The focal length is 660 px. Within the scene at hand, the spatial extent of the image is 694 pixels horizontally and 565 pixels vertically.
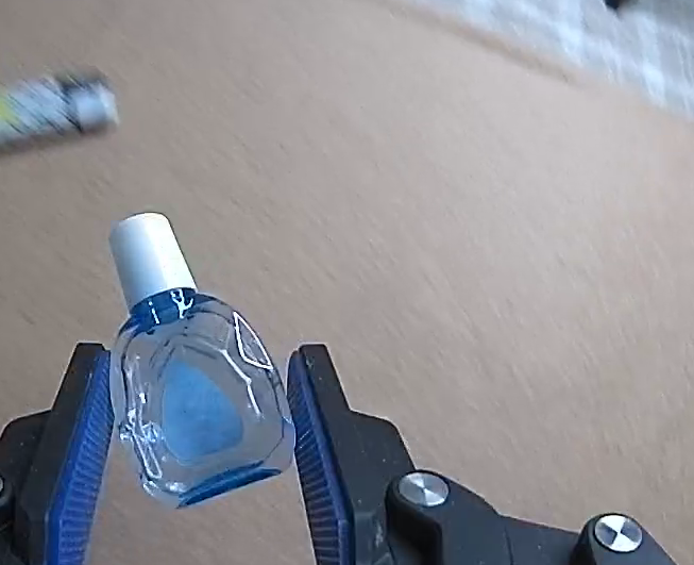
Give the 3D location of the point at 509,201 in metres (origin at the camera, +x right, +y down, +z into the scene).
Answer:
(0.061, -0.028, 0.239)

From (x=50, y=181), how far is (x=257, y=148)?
0.242ft

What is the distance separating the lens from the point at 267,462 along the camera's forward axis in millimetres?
113

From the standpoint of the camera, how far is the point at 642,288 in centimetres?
23.7

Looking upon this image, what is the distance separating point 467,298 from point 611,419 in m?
0.069

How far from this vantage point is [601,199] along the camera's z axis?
249 millimetres

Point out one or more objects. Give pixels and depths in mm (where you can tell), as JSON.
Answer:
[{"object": "small clear blue dropper bottle", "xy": [197, 402]}, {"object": "silver tube", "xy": [0, 120], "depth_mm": 199}]

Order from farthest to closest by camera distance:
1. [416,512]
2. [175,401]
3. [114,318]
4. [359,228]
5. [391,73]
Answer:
[391,73] → [359,228] → [114,318] → [175,401] → [416,512]

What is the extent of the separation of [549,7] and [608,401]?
18.7 centimetres

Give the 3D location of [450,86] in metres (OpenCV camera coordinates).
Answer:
(0.044, -0.077, 0.255)

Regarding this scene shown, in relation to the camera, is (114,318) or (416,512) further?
(114,318)

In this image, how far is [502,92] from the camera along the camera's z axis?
0.852ft

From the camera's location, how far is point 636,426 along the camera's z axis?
0.215 metres

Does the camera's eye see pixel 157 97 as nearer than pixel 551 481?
No

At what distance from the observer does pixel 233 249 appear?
210 mm

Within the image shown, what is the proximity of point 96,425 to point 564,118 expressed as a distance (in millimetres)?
231

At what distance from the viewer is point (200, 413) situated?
4.37 inches

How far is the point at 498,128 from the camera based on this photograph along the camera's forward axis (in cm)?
25.2
